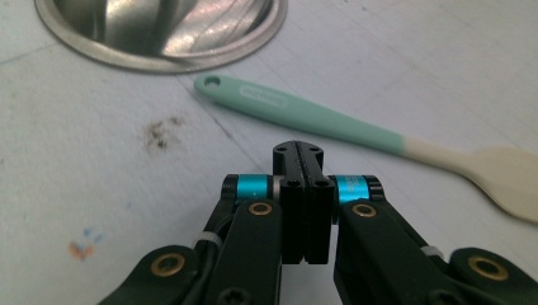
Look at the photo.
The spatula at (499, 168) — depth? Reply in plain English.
Around 0.144 m.

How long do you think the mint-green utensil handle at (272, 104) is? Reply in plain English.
0.110 m.

